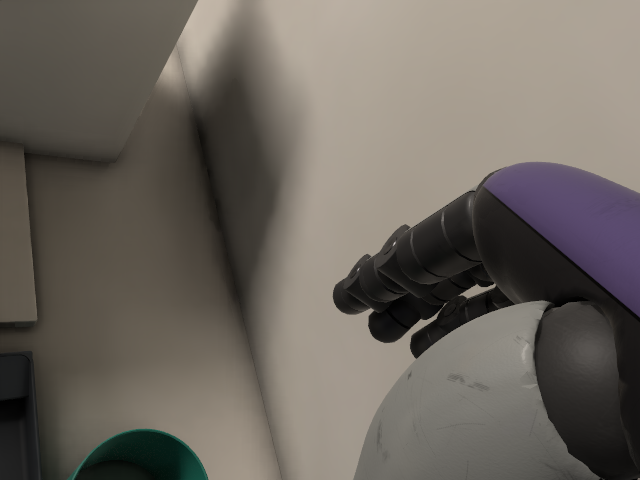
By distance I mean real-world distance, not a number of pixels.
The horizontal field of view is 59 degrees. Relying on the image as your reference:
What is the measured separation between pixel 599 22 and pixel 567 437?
0.30 metres

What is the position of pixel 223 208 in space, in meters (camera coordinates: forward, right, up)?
(0.697, -0.120, 0.039)

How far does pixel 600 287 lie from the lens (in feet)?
0.40

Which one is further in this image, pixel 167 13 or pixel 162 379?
pixel 162 379

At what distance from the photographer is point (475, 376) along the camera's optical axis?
12.5cm

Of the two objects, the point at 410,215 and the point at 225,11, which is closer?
the point at 410,215

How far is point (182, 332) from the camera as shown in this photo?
596 millimetres

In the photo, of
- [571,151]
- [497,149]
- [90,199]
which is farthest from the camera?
[90,199]

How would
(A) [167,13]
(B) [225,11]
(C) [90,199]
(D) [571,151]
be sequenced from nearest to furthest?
(D) [571,151] < (A) [167,13] < (C) [90,199] < (B) [225,11]

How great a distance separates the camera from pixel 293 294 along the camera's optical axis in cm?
57.3

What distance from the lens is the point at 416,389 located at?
0.445 feet

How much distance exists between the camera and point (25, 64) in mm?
501

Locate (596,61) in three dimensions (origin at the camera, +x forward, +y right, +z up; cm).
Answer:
(33.5, 16.5, 10.7)

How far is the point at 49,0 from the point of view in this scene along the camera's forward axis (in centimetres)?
45.3

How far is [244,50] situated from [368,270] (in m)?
0.46

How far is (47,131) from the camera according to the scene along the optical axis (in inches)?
22.90

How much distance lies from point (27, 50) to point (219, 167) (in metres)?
0.27

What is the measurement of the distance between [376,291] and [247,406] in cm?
34.6

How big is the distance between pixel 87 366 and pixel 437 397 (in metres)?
0.47

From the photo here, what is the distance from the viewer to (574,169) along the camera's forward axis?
0.18 m

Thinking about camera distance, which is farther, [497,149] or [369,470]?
[497,149]

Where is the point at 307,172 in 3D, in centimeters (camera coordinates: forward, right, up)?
(56.1, -1.3, 6.8)

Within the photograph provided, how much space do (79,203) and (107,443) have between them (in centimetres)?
27.9
